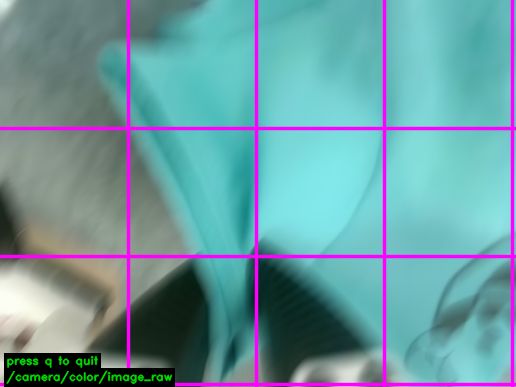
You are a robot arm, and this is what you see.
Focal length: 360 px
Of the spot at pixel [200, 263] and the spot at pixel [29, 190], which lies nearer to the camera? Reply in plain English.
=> The spot at pixel [200, 263], it seems.
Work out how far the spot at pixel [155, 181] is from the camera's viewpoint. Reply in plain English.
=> Depth: 187 mm.
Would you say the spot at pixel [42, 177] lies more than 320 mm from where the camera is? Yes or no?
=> no
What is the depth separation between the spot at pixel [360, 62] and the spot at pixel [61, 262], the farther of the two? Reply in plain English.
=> Around 96 mm deeper.
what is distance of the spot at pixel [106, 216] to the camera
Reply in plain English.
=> The depth is 202 mm.
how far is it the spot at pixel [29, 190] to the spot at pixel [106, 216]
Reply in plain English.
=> ~40 mm
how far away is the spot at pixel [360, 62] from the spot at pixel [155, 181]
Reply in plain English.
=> Just about 114 mm.
